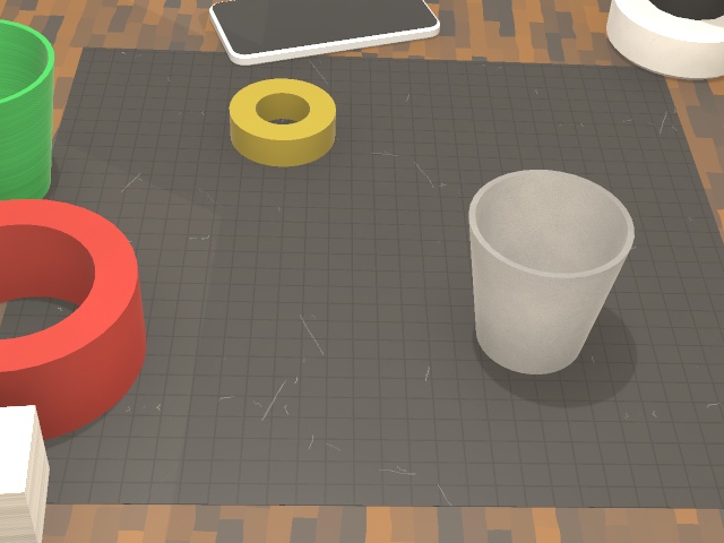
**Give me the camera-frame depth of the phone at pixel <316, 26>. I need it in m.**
0.784 metres

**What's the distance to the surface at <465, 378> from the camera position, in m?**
0.571 metres

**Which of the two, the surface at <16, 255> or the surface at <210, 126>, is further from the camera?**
the surface at <210, 126>

